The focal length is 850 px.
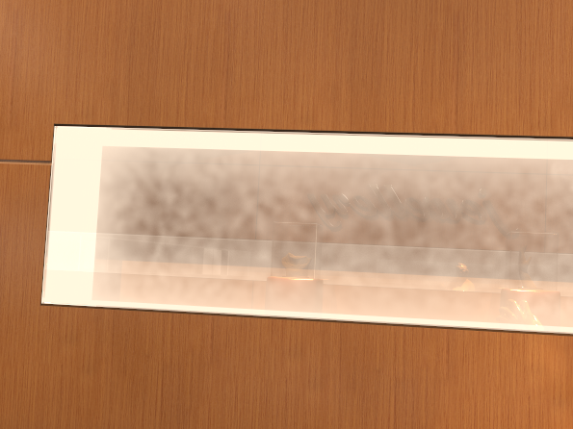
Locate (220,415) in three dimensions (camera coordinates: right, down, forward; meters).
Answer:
(-0.14, 0.43, 1.83)

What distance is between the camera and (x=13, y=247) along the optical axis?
1.93 m

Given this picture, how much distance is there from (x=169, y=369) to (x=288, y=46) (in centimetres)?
75

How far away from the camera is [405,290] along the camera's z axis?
1.79 meters

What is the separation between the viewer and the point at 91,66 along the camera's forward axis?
6.35 feet

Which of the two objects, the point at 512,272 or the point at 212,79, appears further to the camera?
the point at 212,79

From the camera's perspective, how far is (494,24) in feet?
5.89

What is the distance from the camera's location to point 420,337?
1772 millimetres

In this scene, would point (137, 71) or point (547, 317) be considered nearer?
point (547, 317)

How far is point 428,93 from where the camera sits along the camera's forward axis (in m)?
1.81

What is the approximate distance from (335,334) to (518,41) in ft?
2.39

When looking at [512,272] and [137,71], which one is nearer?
[512,272]

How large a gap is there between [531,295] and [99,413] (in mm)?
954

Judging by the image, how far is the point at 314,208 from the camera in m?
1.83

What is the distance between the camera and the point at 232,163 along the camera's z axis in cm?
187

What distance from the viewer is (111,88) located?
1.92m

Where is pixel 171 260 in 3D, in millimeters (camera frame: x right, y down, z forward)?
(-250, 100, 1876)

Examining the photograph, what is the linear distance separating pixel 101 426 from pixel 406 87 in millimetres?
987

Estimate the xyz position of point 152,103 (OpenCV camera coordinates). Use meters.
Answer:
(-0.30, -0.25, 1.90)

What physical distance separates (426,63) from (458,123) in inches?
5.9

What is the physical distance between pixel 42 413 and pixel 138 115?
69 cm
